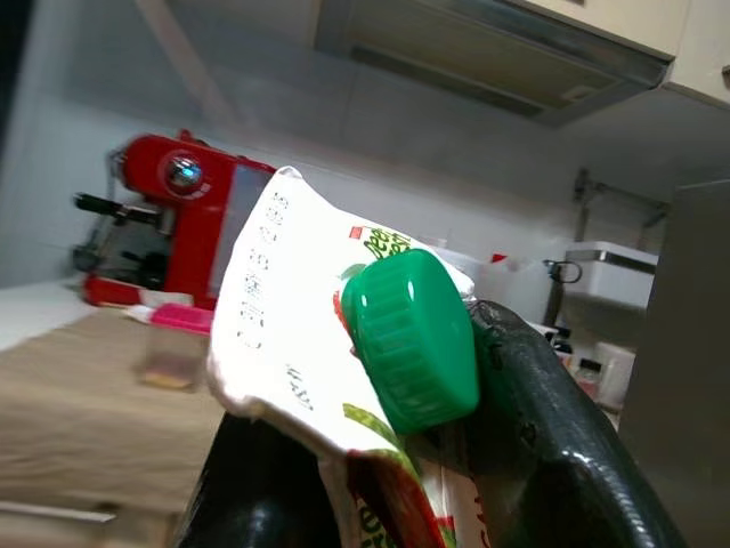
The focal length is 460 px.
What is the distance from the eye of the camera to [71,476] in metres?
0.364

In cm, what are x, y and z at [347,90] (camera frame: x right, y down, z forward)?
(-3.0, -37.1, 96.3)

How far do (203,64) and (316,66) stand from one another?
0.225 metres

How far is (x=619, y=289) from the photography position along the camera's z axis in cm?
96.6

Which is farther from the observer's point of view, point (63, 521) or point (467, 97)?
point (467, 97)

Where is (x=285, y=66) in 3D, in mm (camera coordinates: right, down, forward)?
(-156, -411, 938)

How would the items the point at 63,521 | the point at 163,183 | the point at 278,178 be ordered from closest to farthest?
the point at 278,178
the point at 63,521
the point at 163,183

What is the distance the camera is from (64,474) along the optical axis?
36.3 cm

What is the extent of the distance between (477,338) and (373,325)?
0.021 m

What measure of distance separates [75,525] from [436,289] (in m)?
0.455

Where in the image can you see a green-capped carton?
[299, 344]

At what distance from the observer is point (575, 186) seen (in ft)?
3.526

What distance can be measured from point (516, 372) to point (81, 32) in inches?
42.97

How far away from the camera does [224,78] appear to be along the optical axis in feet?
3.015

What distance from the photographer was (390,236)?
0.105m

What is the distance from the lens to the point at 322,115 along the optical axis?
956 millimetres

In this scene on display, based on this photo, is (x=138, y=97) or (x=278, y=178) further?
(x=138, y=97)

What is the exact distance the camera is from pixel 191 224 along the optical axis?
2.376 ft
